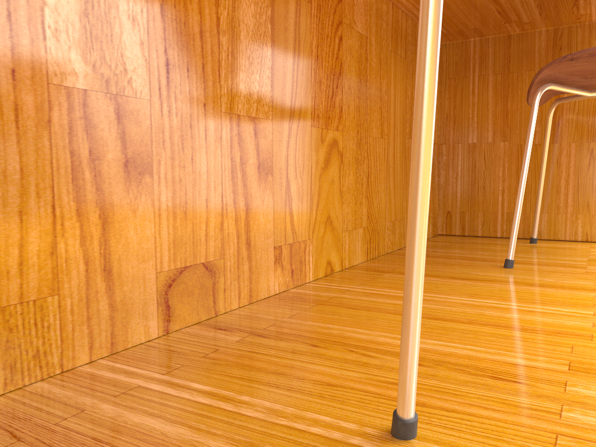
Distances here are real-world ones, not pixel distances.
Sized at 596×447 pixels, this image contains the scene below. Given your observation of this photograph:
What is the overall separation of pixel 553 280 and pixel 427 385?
529mm

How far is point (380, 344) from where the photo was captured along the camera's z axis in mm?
539

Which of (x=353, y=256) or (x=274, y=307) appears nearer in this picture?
(x=274, y=307)

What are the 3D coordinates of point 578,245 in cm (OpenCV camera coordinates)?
(70, 5, 129)

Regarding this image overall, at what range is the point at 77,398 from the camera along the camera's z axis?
0.41m

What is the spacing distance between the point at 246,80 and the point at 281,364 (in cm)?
39

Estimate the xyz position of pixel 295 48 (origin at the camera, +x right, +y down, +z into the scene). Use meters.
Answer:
(0.00, -0.27, 0.80)

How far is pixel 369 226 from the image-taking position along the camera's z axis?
1.08m

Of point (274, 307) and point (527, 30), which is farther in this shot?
point (527, 30)

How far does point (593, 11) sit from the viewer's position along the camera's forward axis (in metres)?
1.22

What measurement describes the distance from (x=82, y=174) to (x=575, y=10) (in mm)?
1207

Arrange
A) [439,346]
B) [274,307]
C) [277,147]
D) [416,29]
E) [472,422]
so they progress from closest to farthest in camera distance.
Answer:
[472,422] < [439,346] < [274,307] < [277,147] < [416,29]

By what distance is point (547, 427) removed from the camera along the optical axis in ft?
1.18

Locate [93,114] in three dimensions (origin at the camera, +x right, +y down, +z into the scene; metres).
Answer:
(-0.19, -0.10, 0.49)

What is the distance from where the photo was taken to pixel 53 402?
1.33 feet

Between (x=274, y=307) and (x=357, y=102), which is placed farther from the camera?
(x=357, y=102)

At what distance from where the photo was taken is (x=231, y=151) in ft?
2.19

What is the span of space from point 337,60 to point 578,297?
21.5 inches

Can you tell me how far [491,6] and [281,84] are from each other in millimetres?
682

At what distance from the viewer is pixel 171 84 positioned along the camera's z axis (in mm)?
571

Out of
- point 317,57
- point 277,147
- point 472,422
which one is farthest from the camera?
point 317,57

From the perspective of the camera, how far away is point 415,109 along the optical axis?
0.95 ft

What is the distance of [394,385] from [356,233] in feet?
1.96
